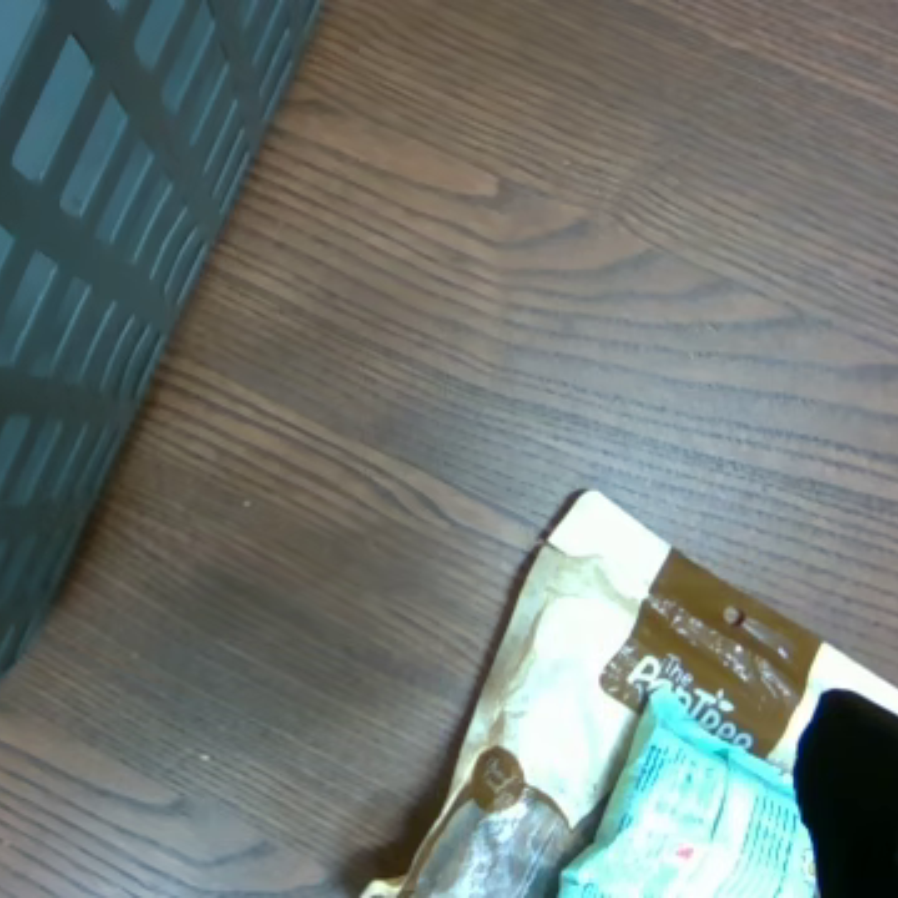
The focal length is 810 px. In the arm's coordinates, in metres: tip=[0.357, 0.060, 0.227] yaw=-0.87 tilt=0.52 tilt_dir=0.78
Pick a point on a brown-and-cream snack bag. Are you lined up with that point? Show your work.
Brown-and-cream snack bag: at (634, 624)
Where the gripper would land: (385, 570)
Gap right in the picture: about 0.096 m
Gap up in the picture: about -0.018 m
Picture right, in the arm's axes = (cos(yaw), sin(yaw)) = (cos(-0.87), sin(-0.87)) = (0.645, -0.764)
Picture up, in the arm's axes = (-sin(yaw), cos(yaw)) = (0.764, 0.645)
Move = gap right * picture right + gap up * picture up = 0.096 * (0.645, -0.764) + (-0.018) * (0.764, 0.645) = (0.048, -0.085) m
Goal = tip + move = (0.357, 0.060) + (0.048, -0.085) = (0.405, -0.025) m
Length of the move = sqrt(0.048^2 + (-0.085)^2) = 0.098 m
Lined up (within 0.02 m)? 0.098 >= 0.02, so no
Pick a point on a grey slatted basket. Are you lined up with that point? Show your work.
Grey slatted basket: at (23, 228)
Where the gripper would land: (385, 570)
Gap right in the picture: about -0.072 m
Gap up in the picture: about 0.083 m
Picture right, in the arm's axes = (cos(yaw), sin(yaw)) = (cos(-0.87), sin(-0.87)) = (0.645, -0.764)
Picture up, in the arm's axes = (-sin(yaw), cos(yaw)) = (0.764, 0.645)
Move = gap right * picture right + gap up * picture up = -0.072 * (0.645, -0.764) + 0.083 * (0.764, 0.645) = (0.017, 0.109) m
Goal = tip + move = (0.357, 0.060) + (0.017, 0.109) = (0.374, 0.169) m
Length of the move = sqrt(0.017^2 + 0.109^2) = 0.110 m
Lined up (within 0.02 m)? 0.110 >= 0.02, so no
